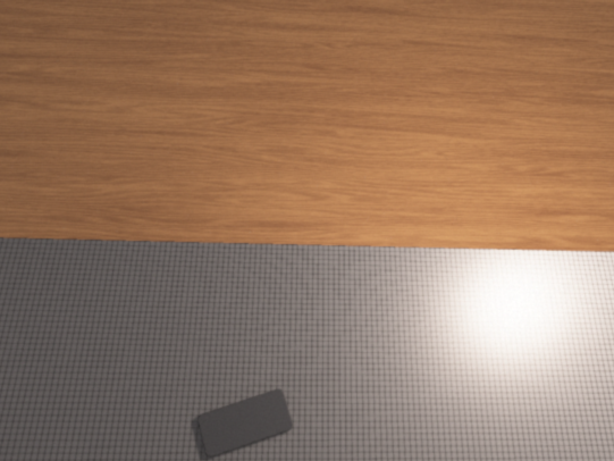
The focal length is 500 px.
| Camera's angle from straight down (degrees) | 26 |
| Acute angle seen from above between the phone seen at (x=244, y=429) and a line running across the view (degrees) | 17 |
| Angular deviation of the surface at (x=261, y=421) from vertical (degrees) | 90 |
